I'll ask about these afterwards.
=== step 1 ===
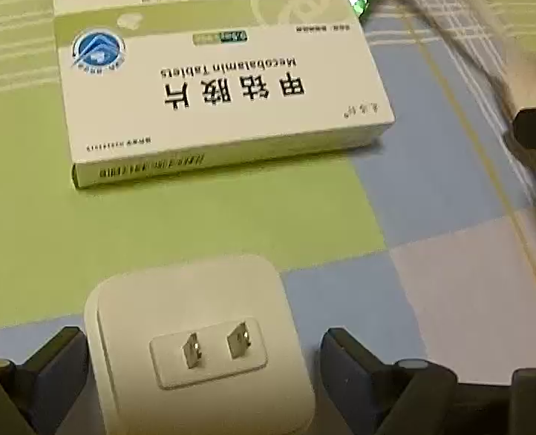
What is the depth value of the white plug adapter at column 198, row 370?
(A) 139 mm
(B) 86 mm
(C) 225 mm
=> (A) 139 mm
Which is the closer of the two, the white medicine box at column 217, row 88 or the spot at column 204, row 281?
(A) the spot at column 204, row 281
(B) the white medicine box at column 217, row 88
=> (A) the spot at column 204, row 281
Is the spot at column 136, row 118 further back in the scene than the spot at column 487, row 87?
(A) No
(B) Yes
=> (A) No
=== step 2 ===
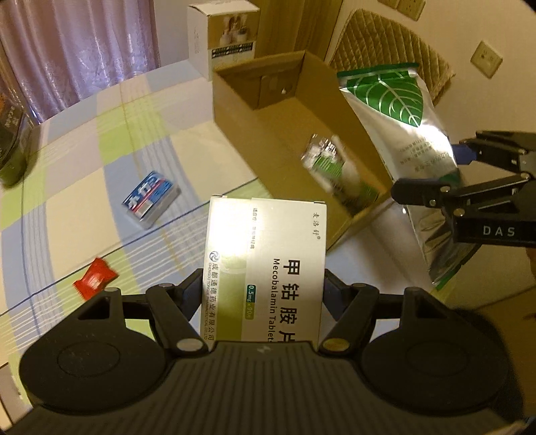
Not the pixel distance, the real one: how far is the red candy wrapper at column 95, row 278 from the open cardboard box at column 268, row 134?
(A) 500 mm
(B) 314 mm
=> (B) 314 mm
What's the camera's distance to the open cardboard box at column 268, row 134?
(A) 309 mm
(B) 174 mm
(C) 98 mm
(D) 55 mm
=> (A) 309 mm
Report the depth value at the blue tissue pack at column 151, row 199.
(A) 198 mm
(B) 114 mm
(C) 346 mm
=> (C) 346 mm
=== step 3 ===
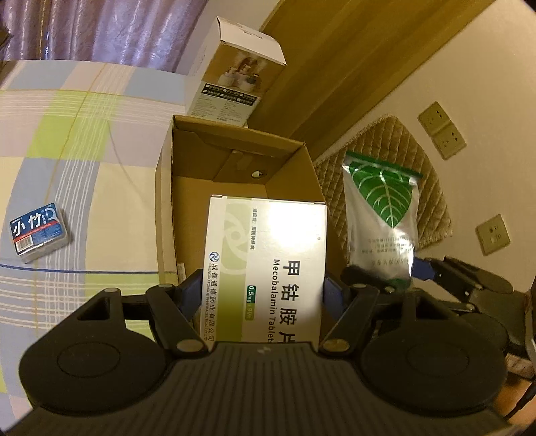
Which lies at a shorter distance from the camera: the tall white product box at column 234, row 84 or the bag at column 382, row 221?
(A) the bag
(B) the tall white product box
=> (A) the bag
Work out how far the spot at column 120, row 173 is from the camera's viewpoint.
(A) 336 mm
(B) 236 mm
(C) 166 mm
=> (A) 336 mm
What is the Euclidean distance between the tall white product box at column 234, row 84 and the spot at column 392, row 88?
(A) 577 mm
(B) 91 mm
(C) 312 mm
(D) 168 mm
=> (A) 577 mm
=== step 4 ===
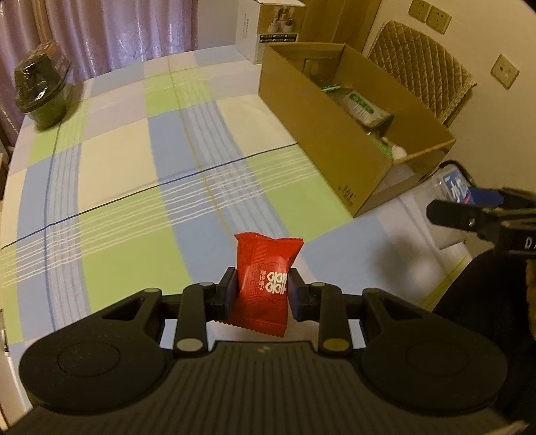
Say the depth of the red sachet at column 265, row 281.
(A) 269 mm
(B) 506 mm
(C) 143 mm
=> (C) 143 mm
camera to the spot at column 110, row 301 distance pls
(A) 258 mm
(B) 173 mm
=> (A) 258 mm
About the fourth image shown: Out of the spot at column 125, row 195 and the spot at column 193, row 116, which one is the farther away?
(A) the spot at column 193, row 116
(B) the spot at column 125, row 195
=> (A) the spot at column 193, row 116
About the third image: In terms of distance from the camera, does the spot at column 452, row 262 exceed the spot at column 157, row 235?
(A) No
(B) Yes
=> (A) No
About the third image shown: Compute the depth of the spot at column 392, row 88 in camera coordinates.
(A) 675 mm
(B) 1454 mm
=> (A) 675 mm
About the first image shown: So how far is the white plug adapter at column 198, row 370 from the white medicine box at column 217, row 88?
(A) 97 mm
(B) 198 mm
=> (A) 97 mm
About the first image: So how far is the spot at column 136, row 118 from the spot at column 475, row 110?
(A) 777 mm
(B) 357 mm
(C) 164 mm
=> (C) 164 mm
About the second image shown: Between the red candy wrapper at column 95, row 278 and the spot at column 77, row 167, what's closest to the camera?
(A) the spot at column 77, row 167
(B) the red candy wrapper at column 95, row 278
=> (B) the red candy wrapper at column 95, row 278
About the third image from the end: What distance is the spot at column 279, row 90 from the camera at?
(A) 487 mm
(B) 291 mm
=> (A) 487 mm
